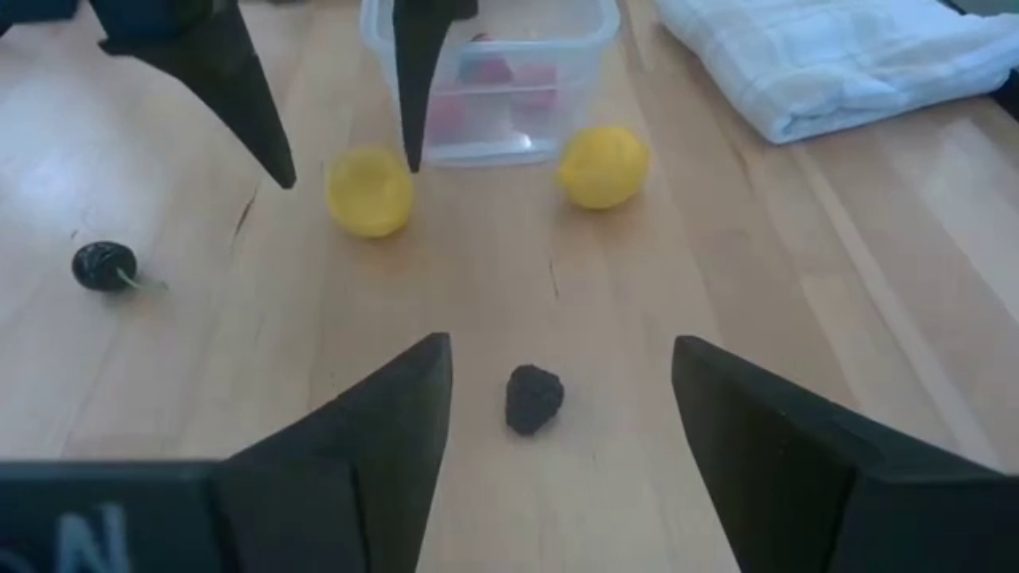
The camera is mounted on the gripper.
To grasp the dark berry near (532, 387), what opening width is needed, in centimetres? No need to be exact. ~2 cm.
